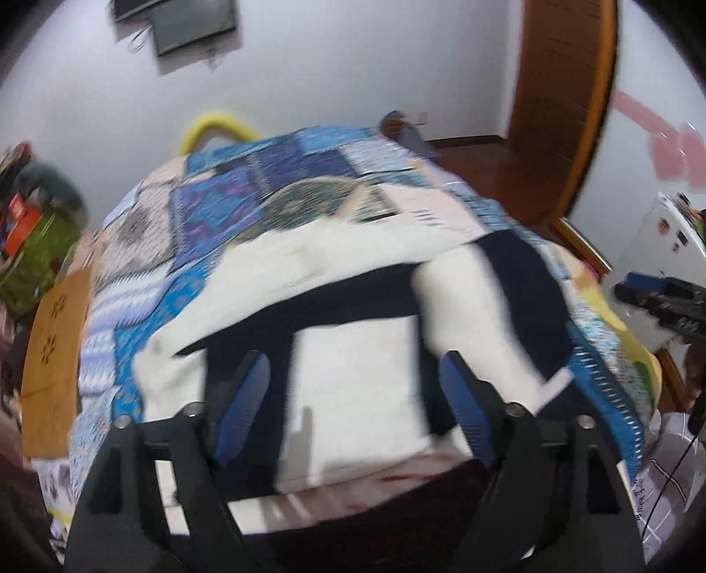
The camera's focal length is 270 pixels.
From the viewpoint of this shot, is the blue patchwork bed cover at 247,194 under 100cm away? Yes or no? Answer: yes
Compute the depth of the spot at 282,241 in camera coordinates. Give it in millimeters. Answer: Somewhere near 288mm.
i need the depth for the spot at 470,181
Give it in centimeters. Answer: It's 143.8cm away.
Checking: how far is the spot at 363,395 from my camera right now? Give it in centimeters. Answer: Roughly 18.7cm.
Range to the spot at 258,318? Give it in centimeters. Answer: It's 24.0cm away.
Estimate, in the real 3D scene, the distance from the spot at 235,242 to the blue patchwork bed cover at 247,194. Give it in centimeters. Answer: approx 19.5cm
